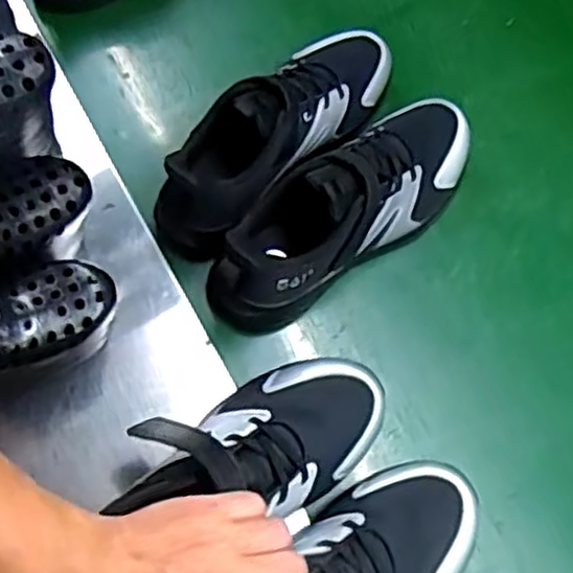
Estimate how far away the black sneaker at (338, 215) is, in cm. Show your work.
Opposite edges: (208, 303), (468, 123)
True span across the line of sight ~ 27.7 cm
Span in pixels = sqrt((468 - 208)**2 + (303 - 123)**2) = 316 px
Focal length ~ 740 px
Distance from the camera = focal length * true span / span in pixels = 740 * 27.7 / 316 = 64.9 cm
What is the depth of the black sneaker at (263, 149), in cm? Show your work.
Opposite edges: (155, 231), (378, 34)
True span across the line of sight ~ 27.3 cm
Span in pixels = sqrt((378 - 155)**2 + (231 - 34)**2) = 298 px
Distance from the camera = focal length * true span / span in pixels = 740 * 27.3 / 298 = 67.8 cm
